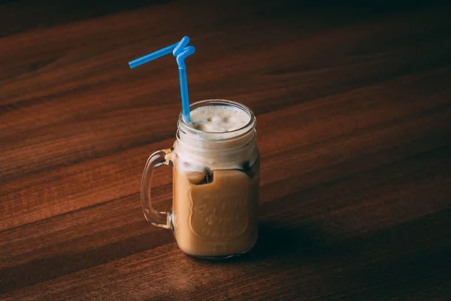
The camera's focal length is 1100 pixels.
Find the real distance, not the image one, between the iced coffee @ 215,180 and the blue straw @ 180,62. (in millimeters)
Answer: ~110 millimeters.
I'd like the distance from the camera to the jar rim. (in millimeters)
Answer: ~974 millimeters.
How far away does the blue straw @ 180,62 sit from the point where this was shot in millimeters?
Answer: ~962 millimeters.
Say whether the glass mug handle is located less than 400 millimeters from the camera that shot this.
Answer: No.
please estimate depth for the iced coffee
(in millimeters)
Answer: ~989 millimeters.
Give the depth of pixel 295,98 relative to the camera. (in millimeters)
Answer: ~1315 millimeters.
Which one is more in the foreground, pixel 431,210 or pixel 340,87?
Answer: Pixel 431,210.
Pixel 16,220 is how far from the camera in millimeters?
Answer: ~1087 millimeters.
